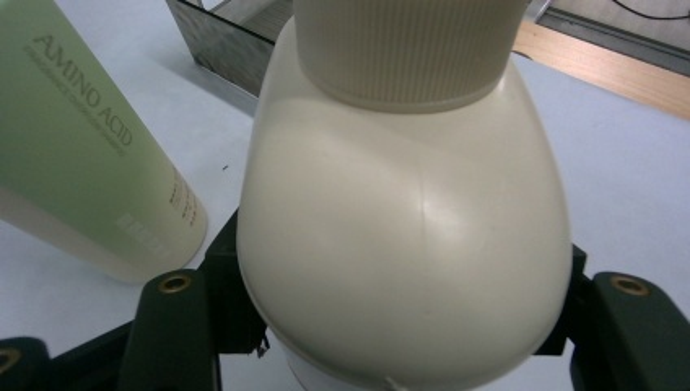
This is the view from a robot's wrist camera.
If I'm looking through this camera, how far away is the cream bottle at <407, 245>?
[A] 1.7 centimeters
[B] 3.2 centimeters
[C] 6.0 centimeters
C

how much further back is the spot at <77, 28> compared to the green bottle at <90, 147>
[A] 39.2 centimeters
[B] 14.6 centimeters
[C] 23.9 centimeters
C

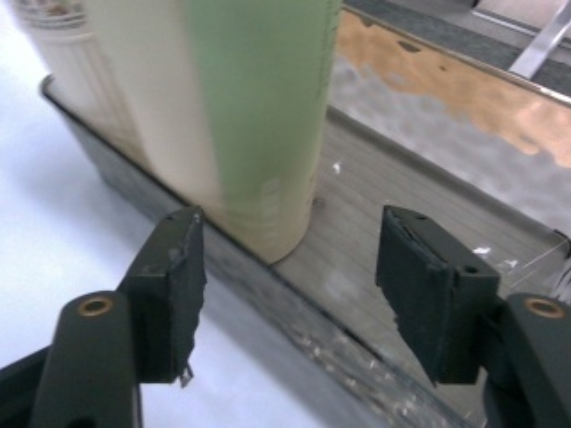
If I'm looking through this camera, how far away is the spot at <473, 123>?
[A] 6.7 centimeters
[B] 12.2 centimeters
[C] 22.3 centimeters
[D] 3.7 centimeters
C

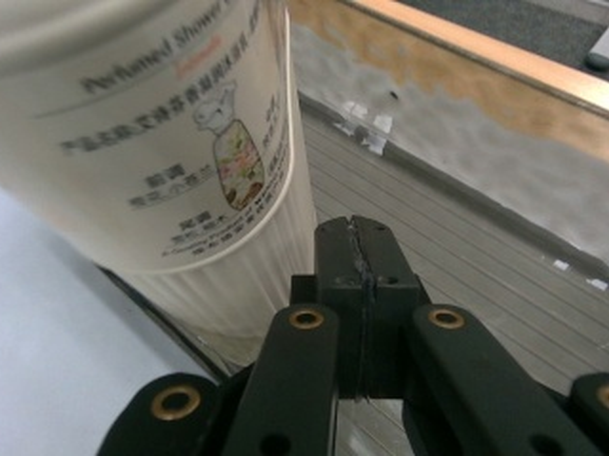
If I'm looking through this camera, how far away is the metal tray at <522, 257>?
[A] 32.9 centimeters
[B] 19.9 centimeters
B

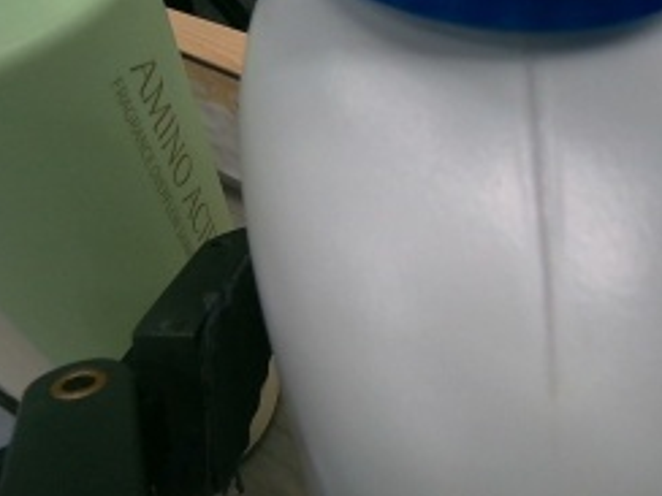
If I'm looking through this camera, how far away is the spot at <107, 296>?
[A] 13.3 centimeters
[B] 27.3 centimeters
A

